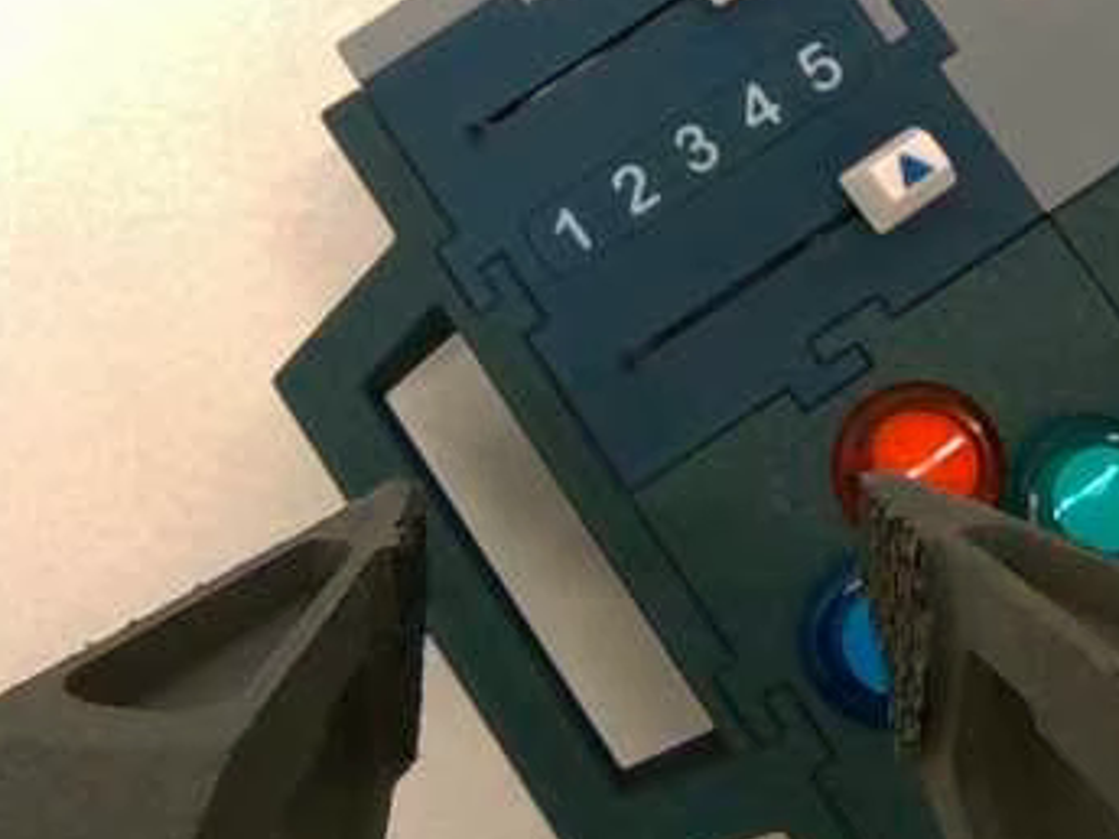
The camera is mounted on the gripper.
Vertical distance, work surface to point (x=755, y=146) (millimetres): 87
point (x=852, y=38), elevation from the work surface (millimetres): 87
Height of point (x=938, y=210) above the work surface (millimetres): 87
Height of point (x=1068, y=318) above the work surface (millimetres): 87
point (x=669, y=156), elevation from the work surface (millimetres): 87
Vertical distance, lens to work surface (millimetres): 365
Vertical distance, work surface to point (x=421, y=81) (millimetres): 87
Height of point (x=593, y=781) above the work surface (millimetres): 88
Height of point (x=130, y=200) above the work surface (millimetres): 0
